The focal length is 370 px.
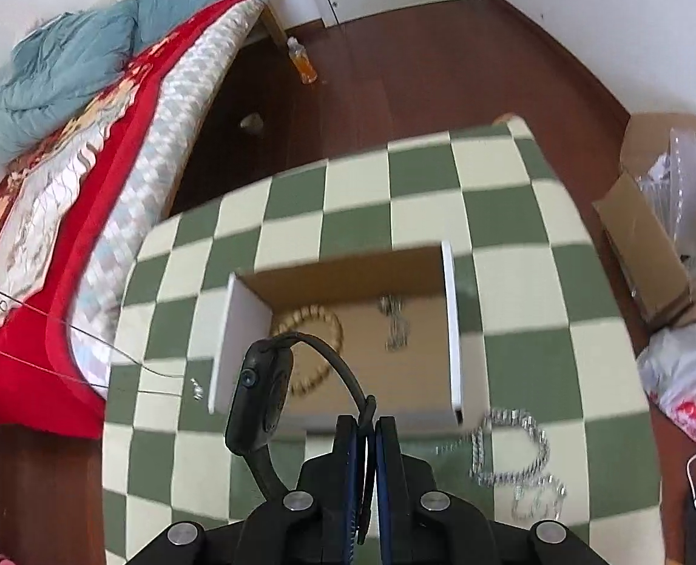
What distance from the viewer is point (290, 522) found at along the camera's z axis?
6.2cm

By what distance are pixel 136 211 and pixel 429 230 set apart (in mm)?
501

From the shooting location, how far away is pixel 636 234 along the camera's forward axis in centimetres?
56.3

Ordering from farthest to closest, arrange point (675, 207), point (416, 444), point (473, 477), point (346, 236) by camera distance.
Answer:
point (675, 207)
point (346, 236)
point (416, 444)
point (473, 477)

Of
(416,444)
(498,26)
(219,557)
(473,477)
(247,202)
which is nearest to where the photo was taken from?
(219,557)

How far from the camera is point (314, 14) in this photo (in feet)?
5.795

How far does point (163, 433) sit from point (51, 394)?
0.348m

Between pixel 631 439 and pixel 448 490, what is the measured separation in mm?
150

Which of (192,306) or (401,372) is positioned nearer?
(401,372)

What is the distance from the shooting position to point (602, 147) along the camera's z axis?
86.9cm

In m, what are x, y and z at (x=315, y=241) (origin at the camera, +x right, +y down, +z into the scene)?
(-0.034, -0.043, 0.387)

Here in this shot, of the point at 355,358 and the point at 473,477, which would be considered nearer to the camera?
the point at 473,477

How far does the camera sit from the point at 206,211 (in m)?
0.481

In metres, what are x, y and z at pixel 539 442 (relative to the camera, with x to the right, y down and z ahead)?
(0.140, 0.113, 0.228)

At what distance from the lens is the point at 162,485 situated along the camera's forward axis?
0.303 m

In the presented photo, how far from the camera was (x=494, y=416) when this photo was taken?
0.818 feet

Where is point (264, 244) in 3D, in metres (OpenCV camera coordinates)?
(-0.092, -0.043, 0.408)

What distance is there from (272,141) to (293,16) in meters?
1.140

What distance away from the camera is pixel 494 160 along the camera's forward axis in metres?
0.371

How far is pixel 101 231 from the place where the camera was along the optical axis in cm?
53.2

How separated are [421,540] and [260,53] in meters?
2.393

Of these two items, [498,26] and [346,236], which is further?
[498,26]

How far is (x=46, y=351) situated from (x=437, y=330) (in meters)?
0.539
